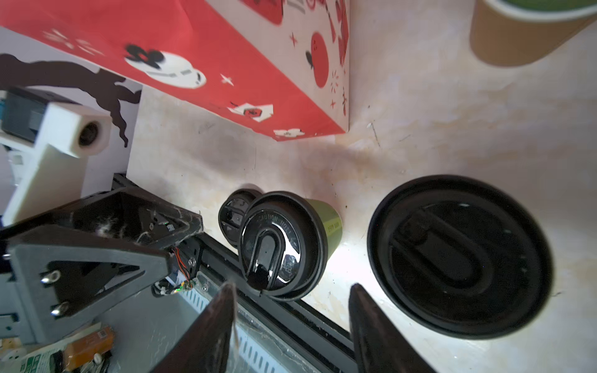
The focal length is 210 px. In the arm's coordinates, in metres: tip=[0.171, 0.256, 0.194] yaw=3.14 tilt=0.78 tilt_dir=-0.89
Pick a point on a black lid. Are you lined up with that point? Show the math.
Black lid: pixel (461, 260)
Spot straight below the gripper: (368, 236)
Error right in the picture ≈ 0.071 m
Error up in the picture ≈ 0.010 m (as if seen from straight overhead; perspective puts the point's pixel below the landing spot)
Picture right, in the arm's axes = (cos(yaw), sin(yaw)) = (cos(3.14), sin(3.14)) = (-1.000, 0.002)
Picture up, in the arm's axes = (-sin(yaw), cos(yaw)) = (-0.002, -1.000)
Move = error right × picture right + error up × picture up = 0.071 × (-1.000, 0.002) + 0.010 × (-0.002, -1.000) = (-0.071, -0.010) m
New position = tip + move = (0.171, 0.256) + (-0.071, -0.010) = (0.100, 0.246) m
Length of the move = √((-0.071)² + (-0.010)²) = 0.072 m
Lined up (within 0.02 m)? 0.072 ≥ 0.02, so no
